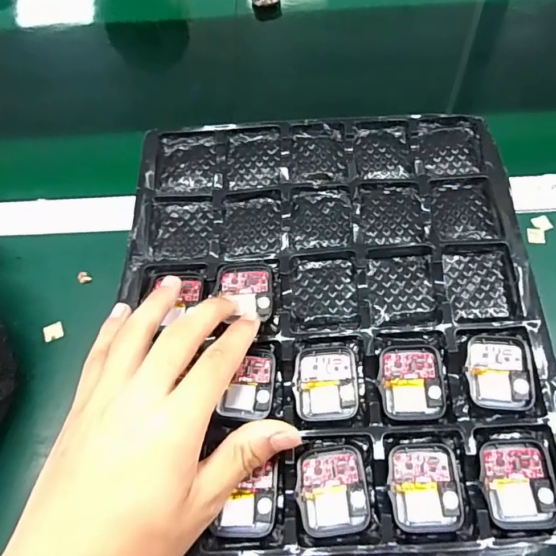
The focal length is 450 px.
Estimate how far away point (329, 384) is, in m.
0.268
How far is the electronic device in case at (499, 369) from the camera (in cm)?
26.8
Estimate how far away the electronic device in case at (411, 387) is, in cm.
26.9
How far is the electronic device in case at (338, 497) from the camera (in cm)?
24.7
